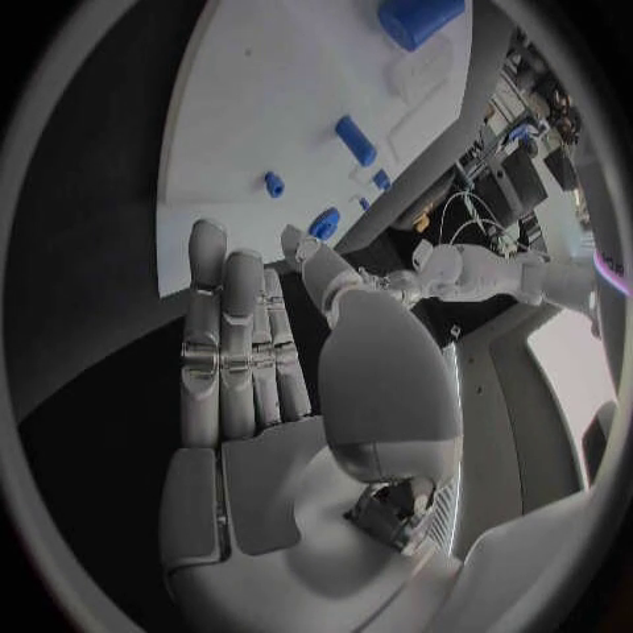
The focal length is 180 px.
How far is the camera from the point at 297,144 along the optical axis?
12.0 centimetres

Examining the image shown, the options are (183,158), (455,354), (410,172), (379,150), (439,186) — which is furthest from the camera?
(455,354)

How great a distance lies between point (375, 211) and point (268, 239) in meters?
0.342

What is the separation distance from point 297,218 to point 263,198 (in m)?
0.081

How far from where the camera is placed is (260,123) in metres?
0.086

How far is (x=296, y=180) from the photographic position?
0.160 metres

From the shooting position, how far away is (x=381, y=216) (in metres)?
0.514

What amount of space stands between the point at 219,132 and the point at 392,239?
302.0 cm

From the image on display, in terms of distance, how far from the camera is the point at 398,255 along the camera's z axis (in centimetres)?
256.2

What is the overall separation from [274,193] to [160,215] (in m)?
0.089

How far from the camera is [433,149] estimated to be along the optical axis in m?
0.275

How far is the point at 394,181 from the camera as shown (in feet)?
1.090

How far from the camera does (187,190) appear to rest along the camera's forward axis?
0.092m

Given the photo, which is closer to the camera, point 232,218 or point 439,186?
point 232,218

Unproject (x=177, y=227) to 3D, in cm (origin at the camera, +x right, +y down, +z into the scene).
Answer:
(-10.9, -5.8, 11.3)

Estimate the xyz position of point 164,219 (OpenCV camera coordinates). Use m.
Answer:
(-0.110, -0.058, 0.097)

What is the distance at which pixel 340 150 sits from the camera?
156mm

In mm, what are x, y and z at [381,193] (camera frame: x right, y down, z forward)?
(160, -226, 352)

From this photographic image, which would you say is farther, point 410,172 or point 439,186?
point 439,186

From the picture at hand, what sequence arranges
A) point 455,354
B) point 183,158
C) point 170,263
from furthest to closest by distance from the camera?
1. point 455,354
2. point 170,263
3. point 183,158

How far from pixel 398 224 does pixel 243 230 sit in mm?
1496

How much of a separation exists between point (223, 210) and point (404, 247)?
299.4 centimetres

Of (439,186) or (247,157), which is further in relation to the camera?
(439,186)
